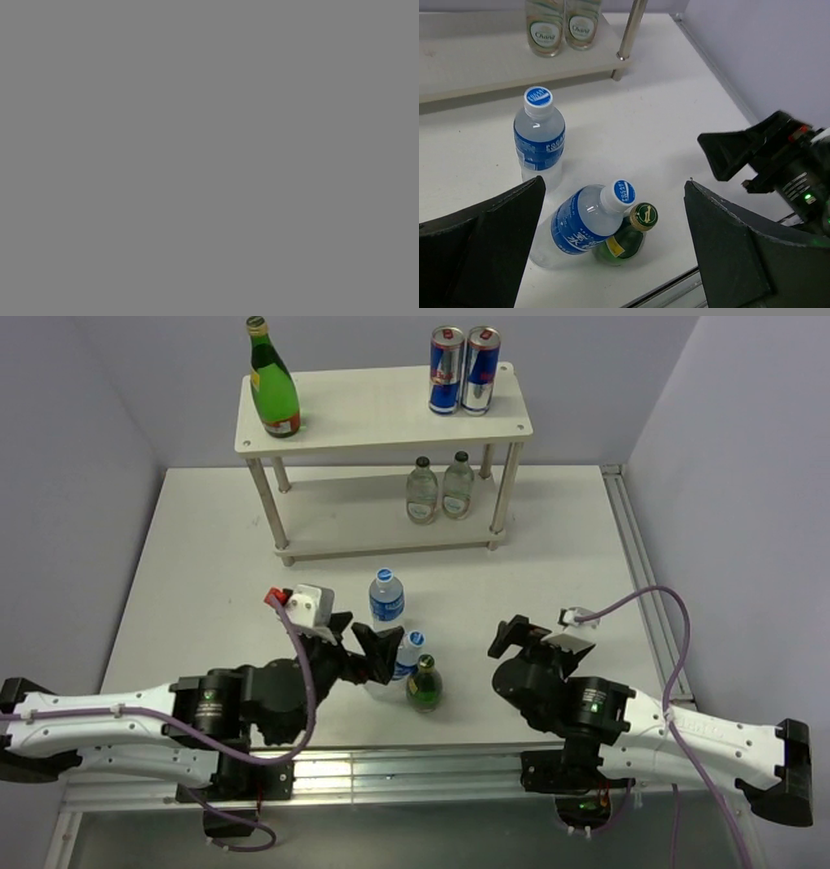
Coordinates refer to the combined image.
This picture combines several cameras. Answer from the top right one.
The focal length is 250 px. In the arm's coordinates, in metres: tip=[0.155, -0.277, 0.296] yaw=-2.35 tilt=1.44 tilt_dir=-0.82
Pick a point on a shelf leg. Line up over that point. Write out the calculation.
Shelf leg: at (631, 33)
Where the gripper would land: (584, 229)
Offset right in the image ≈ 0.062 m
Offset up in the image ≈ 0.406 m
Image right, in the arm's axes = (cos(yaw), sin(yaw)) = (cos(-2.35), sin(-2.35)) = (-0.703, -0.711)
Image up, in the arm's axes = (-sin(yaw), cos(yaw)) = (0.711, -0.703)
Move = offset right · image right + offset up · image up = 0.062 · (-0.703, -0.711) + 0.406 · (0.711, -0.703) = (0.245, -0.330) m
New position = tip + move = (0.155, -0.277) + (0.245, -0.330) = (0.400, -0.607) m
Distance to move = √(0.245² + (-0.330)²) = 0.411 m
Lined up before moving (within 0.02 m)? 0.411 ≥ 0.02, so no
